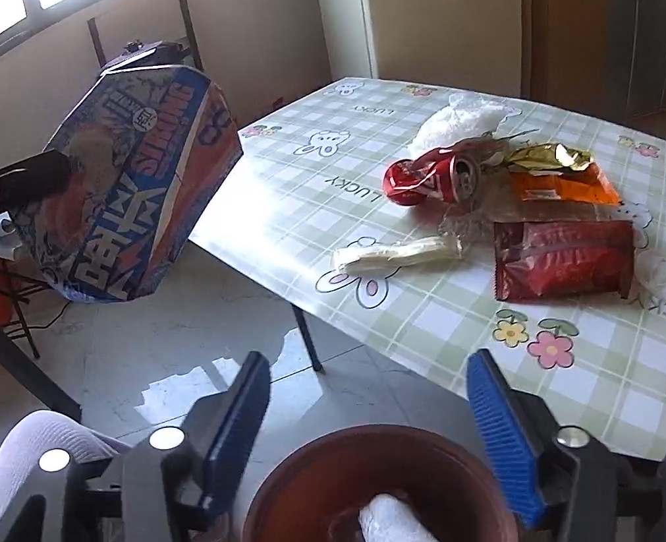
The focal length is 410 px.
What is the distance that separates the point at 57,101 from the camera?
113.3 cm

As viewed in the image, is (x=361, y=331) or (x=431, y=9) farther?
(x=431, y=9)

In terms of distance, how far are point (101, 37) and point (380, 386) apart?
1.415 metres

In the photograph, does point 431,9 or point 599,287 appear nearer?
point 599,287

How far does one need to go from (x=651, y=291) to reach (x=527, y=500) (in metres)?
0.369

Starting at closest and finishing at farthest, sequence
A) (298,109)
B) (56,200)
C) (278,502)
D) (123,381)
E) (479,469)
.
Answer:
(56,200) < (479,469) < (278,502) < (298,109) < (123,381)

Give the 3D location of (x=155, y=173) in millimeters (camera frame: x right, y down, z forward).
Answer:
(-82, -43, 169)

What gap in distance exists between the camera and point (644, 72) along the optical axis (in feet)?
4.012

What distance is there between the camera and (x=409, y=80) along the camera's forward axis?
934 millimetres

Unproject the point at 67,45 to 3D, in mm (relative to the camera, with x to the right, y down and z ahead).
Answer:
(-957, -767, 1034)

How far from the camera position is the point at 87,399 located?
3.135ft

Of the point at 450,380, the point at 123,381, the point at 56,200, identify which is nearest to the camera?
the point at 56,200

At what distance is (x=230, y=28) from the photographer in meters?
1.235

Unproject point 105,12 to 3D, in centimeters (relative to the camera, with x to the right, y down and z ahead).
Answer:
(-81.1, -86.9, 102.7)

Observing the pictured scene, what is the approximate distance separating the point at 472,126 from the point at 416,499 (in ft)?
1.610

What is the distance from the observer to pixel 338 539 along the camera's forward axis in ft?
1.470

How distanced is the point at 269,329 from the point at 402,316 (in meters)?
0.715

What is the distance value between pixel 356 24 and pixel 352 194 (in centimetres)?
65.4

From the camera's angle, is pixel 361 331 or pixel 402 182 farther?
pixel 402 182

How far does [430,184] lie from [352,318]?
0.153m

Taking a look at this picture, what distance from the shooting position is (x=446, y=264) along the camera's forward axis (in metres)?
0.397

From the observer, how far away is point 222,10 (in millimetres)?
1183

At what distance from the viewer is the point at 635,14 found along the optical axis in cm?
101.0
